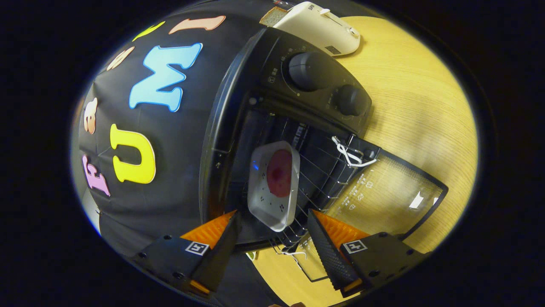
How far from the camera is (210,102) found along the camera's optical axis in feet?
1.52

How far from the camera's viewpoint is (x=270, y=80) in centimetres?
8.0

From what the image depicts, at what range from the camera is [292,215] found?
0.577 feet

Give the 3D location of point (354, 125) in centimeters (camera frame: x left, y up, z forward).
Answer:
(-9.6, 4.7, 14.9)

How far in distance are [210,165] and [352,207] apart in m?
0.20

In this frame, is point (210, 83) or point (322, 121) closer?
point (322, 121)

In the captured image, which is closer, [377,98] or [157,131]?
[377,98]

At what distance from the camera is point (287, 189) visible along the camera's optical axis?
0.611 ft

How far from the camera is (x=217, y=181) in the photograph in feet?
0.32

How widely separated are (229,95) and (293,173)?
136mm

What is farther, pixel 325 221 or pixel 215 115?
pixel 325 221

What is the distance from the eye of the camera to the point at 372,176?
164mm

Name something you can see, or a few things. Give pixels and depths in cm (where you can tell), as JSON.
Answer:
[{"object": "wire rack", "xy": [323, 170]}, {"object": "white cord", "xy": [348, 157]}, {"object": "black toaster oven", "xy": [238, 111], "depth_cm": 8.2}, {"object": "white plastic appliance", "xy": [319, 25]}, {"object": "pale wooden tabletop", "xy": [425, 106]}]

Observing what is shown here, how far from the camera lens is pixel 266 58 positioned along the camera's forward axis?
69mm

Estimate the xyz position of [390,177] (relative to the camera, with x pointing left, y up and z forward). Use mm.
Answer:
(-153, -28, 139)

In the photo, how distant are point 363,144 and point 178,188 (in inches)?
28.36

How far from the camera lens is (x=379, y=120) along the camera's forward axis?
0.527 ft

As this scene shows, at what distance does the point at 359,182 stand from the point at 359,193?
0.060ft
